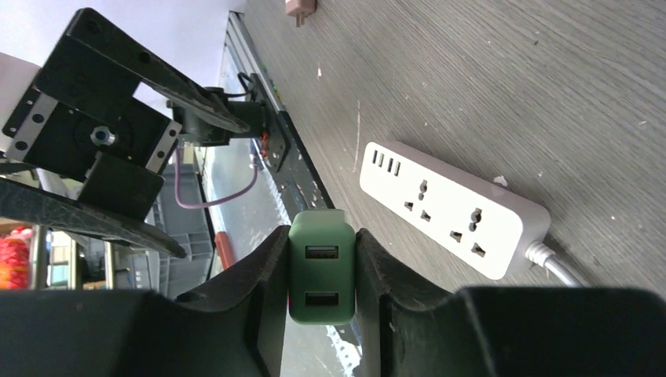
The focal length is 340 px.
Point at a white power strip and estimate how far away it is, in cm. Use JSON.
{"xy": [479, 220], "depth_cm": 22.6}
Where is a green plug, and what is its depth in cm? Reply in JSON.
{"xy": [322, 236], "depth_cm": 12.5}
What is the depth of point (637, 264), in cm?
17.7
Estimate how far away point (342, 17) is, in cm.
38.2
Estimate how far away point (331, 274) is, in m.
0.12
